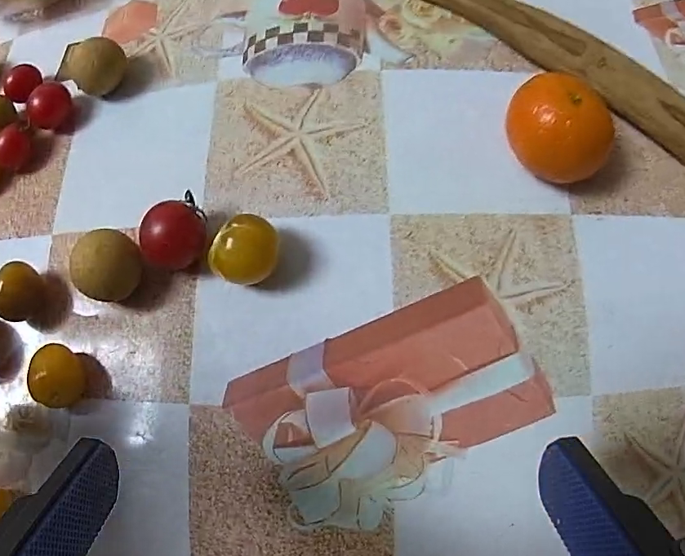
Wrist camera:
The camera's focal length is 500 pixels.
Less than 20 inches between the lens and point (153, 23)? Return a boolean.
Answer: True
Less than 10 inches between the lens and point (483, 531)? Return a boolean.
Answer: True
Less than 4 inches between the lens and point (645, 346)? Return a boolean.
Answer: False
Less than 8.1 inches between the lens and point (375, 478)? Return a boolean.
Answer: True
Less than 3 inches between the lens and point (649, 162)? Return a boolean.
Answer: False
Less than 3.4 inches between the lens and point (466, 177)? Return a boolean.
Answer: False
